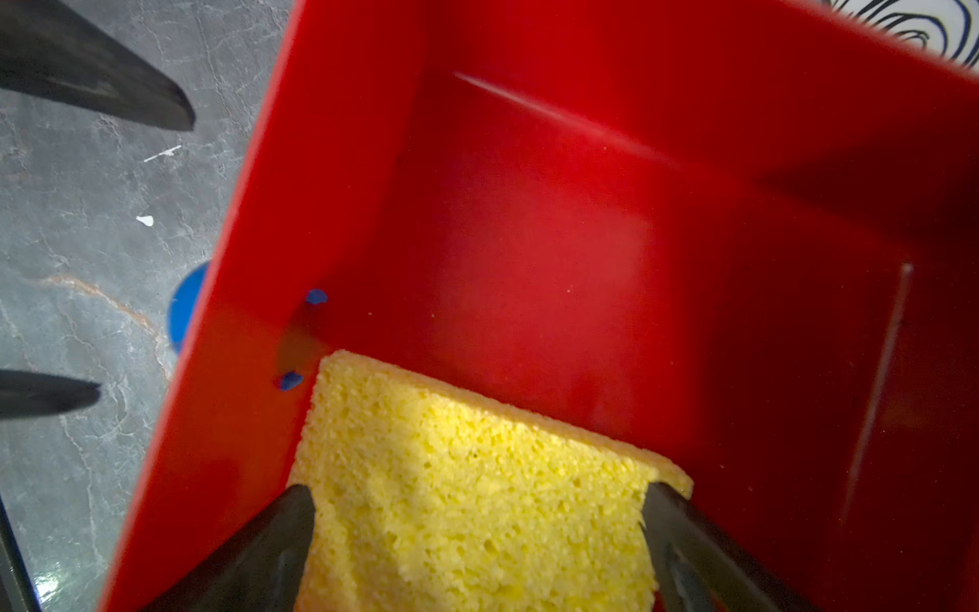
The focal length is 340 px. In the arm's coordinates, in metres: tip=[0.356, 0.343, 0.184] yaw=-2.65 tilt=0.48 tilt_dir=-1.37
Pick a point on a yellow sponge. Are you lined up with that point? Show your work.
Yellow sponge: at (481, 504)
Going straight down, the gripper lands at: (474, 470)
Error right in the picture ≈ 0.002 m
Error up in the picture ≈ -0.010 m
Picture right, in the arm's axes = (cos(yaw), sin(yaw)) = (cos(-2.65), sin(-2.65)) = (-0.882, -0.472)
Picture up, in the arm's axes = (-sin(yaw), cos(yaw)) = (0.472, -0.882)
Move = error right × picture right + error up × picture up = 0.002 × (-0.882, -0.472) + (-0.010) × (0.472, -0.882) = (-0.006, 0.008) m
New position = tip + move = (0.356, 0.343) + (-0.006, 0.008) = (0.350, 0.351) m
Distance to move = √((-0.006)² + 0.008²) = 0.010 m
Lined up (within 0.02 m)? 0.010 < 0.02, so yes
